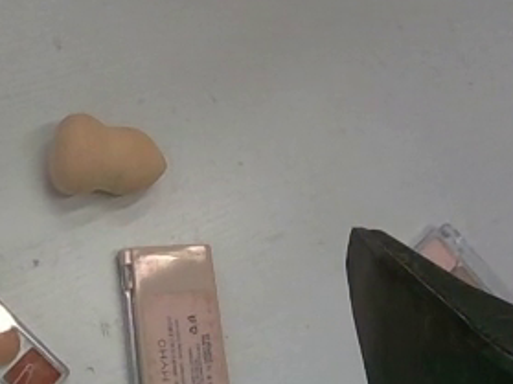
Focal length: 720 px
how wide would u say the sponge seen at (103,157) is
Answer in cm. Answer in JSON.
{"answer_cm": 3.3}
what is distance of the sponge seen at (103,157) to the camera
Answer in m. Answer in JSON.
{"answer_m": 0.335}
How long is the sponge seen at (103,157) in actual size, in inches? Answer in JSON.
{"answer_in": 2.2}
